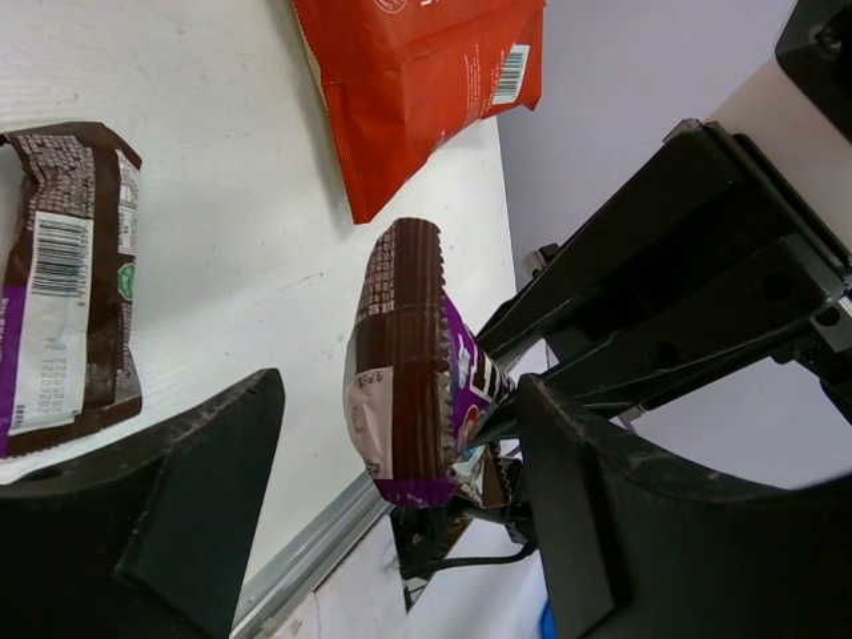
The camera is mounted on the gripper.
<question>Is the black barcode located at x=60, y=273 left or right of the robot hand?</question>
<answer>That's left.</answer>
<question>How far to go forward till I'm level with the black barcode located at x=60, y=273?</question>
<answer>Approx. 56 millimetres.</answer>
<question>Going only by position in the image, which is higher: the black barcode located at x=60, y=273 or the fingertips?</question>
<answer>In the image, the black barcode located at x=60, y=273 appears higher than the fingertips.</answer>
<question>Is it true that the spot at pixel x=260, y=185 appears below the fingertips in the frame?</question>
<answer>No.</answer>
